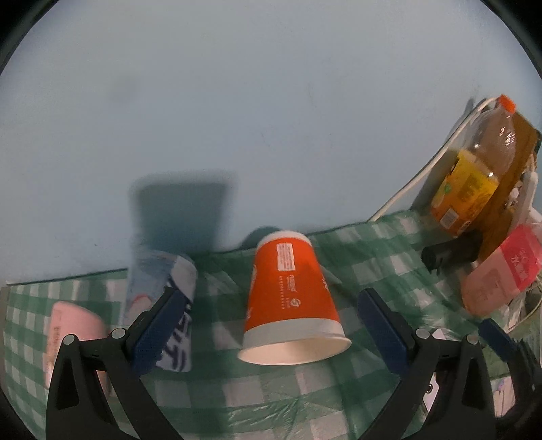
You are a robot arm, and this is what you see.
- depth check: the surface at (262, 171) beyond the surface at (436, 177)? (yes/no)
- no
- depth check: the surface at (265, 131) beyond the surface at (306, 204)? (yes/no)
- no
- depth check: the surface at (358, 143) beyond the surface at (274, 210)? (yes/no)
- no
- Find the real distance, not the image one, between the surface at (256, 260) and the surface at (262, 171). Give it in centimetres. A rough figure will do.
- 8 centimetres
